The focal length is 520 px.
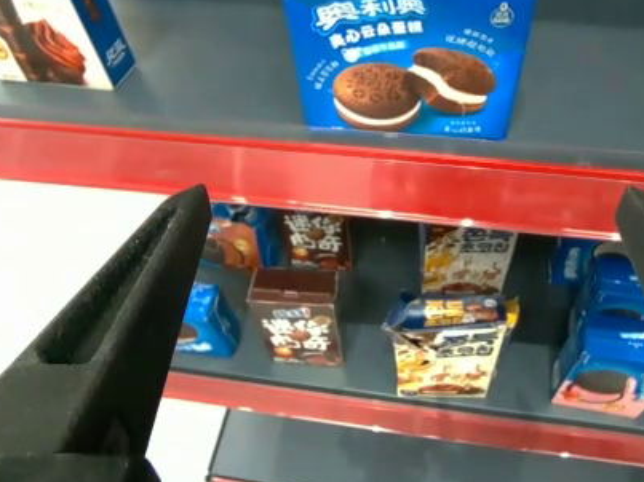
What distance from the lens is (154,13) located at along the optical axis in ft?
1.26

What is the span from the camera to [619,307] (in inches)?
19.39

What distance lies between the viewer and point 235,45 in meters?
0.34

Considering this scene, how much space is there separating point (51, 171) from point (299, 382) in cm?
39.2

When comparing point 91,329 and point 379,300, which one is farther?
point 379,300

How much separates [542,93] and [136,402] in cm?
26.1

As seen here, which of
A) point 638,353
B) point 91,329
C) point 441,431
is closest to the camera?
point 91,329

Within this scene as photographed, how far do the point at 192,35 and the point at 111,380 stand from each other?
1.055 ft

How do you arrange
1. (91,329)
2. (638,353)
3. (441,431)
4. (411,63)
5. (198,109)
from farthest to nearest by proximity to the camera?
(441,431)
(638,353)
(198,109)
(411,63)
(91,329)

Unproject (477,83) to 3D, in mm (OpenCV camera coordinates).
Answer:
(71, -72, 232)

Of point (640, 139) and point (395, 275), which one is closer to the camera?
point (640, 139)

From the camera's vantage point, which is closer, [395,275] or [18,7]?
[18,7]

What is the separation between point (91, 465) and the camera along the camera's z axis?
7.0 cm

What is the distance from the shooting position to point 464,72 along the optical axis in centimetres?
23.0

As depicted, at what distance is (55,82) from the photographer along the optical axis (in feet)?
1.11

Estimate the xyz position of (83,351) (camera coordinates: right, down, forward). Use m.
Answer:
(-0.038, 0.018, 0.088)

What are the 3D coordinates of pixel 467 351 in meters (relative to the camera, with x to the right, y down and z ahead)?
(0.146, 0.112, 0.515)

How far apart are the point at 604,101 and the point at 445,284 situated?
0.40 m

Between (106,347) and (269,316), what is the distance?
0.49 meters

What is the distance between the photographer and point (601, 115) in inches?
10.19

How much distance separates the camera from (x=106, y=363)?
82mm

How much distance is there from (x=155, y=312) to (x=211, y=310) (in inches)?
20.73

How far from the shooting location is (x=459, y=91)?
0.778 feet
